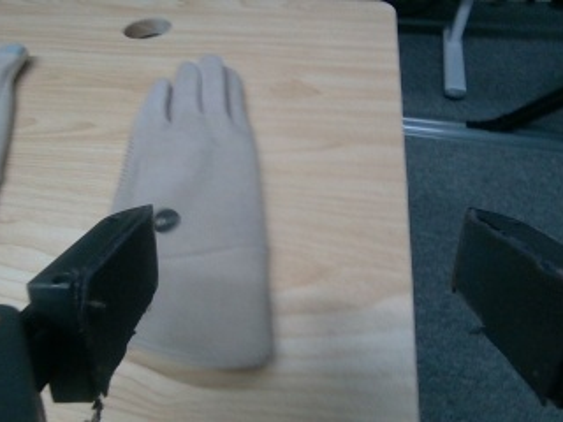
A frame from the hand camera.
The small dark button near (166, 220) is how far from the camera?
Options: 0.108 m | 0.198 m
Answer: 0.198 m
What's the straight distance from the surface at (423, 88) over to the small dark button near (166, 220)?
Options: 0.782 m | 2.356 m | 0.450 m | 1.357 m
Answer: 1.357 m
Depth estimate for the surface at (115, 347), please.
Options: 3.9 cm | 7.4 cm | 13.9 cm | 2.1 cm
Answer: 7.4 cm
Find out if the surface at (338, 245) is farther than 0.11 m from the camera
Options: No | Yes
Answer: Yes
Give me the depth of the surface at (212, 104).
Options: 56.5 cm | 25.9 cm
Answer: 25.9 cm
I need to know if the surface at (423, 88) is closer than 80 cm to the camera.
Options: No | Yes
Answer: No
